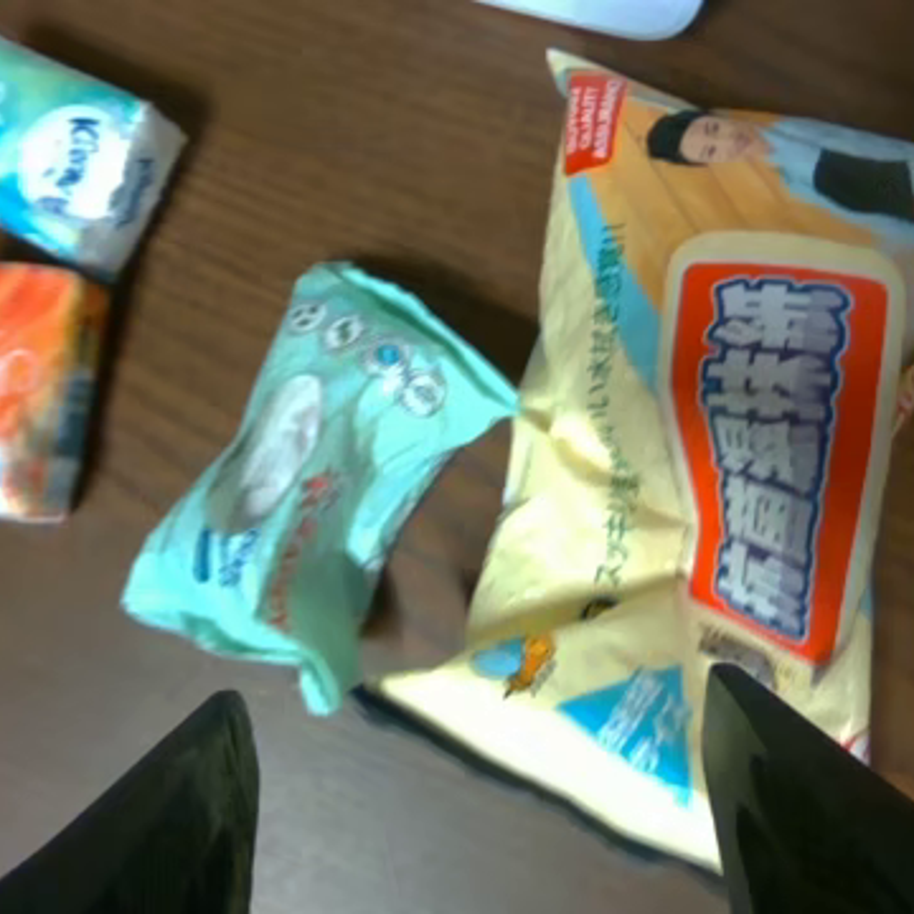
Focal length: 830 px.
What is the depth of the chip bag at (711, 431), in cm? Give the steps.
Actual size ≈ 16.9 cm
Endpoints: (601, 820), (801, 119)
Size in pixels = √((801 - 601)² + (820 - 119)²) = 729 px
Distance = focal length · actual size / size in pixels = 830 · 16.9 / 729 = 19.2 cm
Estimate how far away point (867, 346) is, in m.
0.17
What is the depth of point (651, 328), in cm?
18.6
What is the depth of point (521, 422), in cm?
22.4
